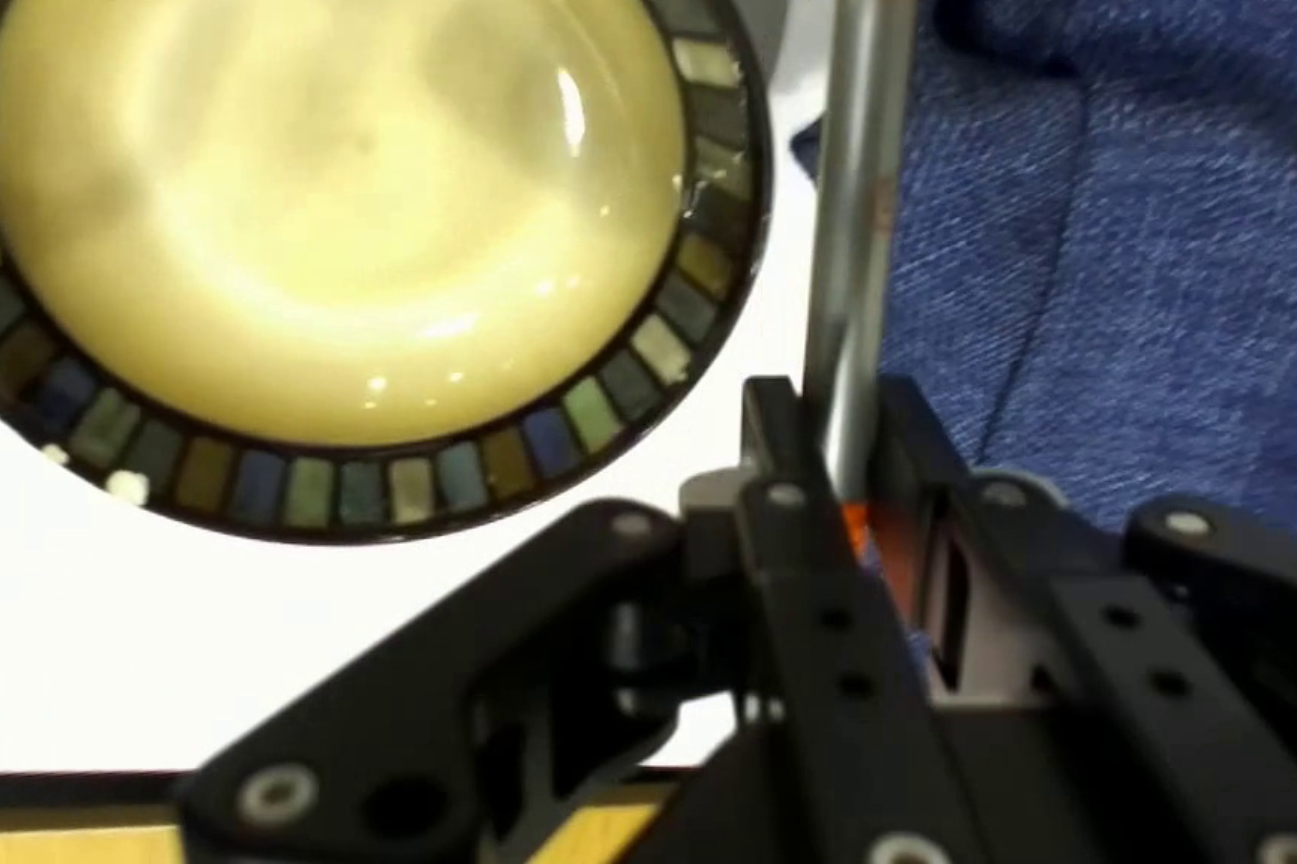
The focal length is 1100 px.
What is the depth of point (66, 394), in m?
0.26
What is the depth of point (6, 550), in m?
0.35
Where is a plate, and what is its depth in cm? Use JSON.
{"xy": [334, 132], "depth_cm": 29.3}
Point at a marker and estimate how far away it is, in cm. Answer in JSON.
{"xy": [864, 192], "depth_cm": 15.3}
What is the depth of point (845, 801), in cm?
7.4
